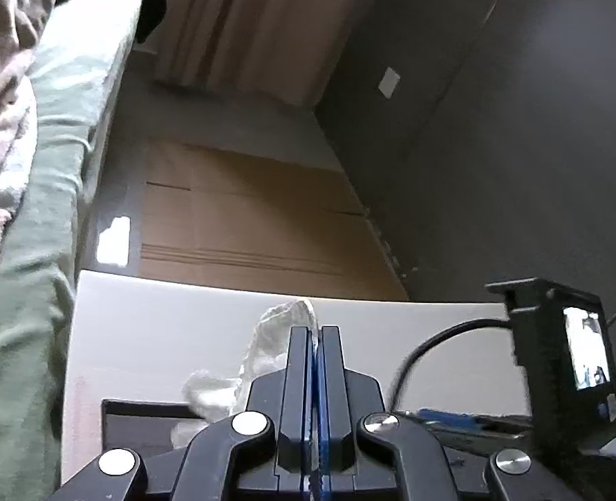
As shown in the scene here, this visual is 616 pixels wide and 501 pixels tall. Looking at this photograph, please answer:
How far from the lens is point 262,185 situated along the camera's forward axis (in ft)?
4.070

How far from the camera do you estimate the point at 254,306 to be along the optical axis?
12.73 inches

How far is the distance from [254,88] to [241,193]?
596 millimetres

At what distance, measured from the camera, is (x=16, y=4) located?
37.0 cm

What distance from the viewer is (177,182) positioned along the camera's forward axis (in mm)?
1101

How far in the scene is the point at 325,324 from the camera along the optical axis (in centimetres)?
33.8

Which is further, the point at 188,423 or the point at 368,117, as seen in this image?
the point at 368,117

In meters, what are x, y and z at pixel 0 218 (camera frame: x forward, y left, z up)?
(0.264, 0.236, 0.021)

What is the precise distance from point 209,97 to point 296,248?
78.2cm

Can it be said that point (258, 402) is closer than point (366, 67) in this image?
Yes

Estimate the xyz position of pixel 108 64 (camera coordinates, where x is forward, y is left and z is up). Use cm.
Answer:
(55.3, 30.5, 27.9)

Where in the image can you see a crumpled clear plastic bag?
(266,334)

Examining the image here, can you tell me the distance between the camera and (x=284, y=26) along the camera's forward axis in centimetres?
139.2

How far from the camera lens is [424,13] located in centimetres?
114.0

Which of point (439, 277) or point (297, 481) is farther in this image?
point (439, 277)

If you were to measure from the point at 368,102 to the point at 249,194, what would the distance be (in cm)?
54.8

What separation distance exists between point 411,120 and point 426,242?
1.204ft

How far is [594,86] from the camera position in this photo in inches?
25.74
